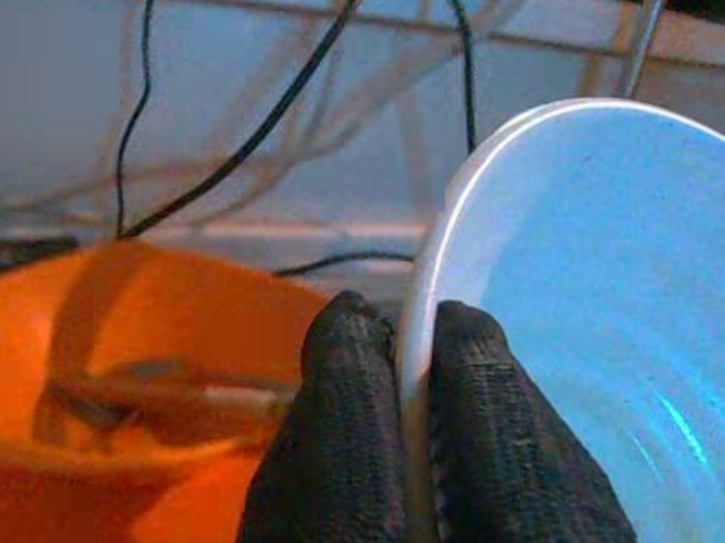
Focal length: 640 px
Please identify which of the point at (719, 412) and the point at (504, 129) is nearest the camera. The point at (504, 129).
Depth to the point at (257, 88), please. 430 millimetres.
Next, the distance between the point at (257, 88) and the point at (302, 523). 405 millimetres.
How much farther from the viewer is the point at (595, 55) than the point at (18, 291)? 194 millimetres.
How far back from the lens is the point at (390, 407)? 70 millimetres.
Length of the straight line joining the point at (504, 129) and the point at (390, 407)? 62 millimetres.
